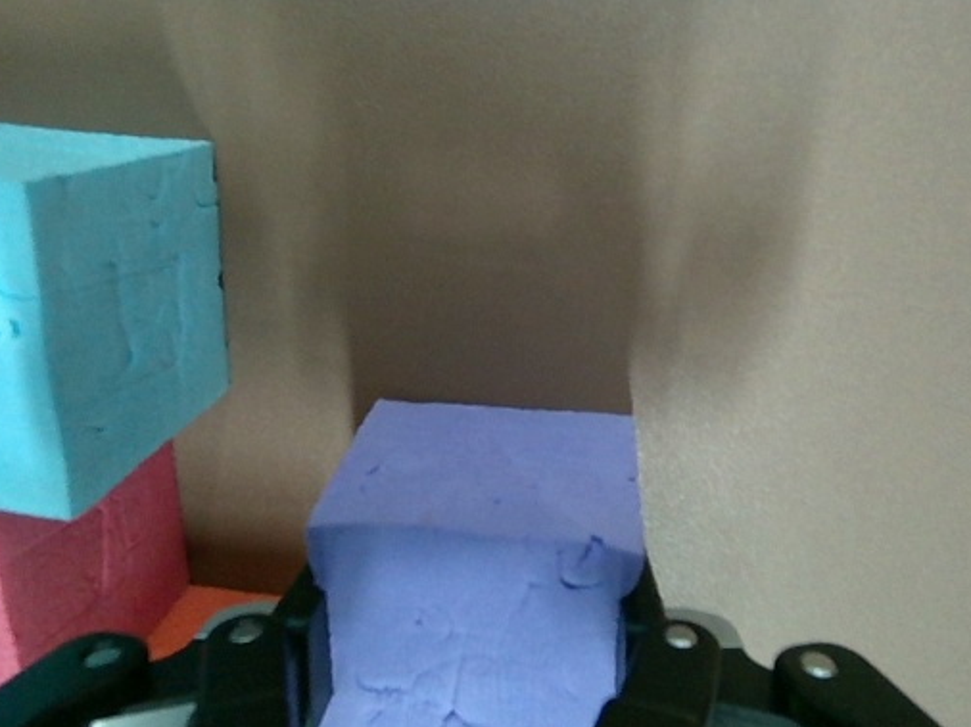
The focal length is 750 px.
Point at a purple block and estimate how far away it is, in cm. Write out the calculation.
Location: (474, 534)
Opposite edges: (319, 583), (634, 583)
Size in the image = 634 - 319 = 315 px
True size ~ 5.6 cm
Depth = focal length * true size / size in the image = 750 * 5.6 / 315 = 13.3 cm
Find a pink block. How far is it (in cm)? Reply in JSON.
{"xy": [6, 587], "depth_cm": 13.8}
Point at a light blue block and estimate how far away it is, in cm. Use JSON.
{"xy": [70, 323], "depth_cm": 12.7}
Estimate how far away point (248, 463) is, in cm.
19.2
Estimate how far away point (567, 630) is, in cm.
13.0
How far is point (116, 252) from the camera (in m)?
0.137
